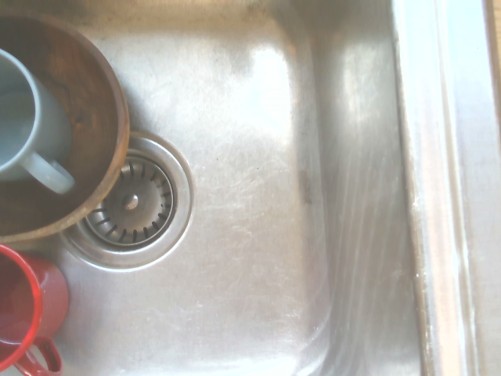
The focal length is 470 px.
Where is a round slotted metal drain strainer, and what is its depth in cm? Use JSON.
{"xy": [135, 213], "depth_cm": 40.8}
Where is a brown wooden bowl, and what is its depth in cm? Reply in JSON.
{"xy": [66, 63], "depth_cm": 37.9}
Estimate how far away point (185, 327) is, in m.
0.402
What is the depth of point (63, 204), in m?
0.389
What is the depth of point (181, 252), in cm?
40.6
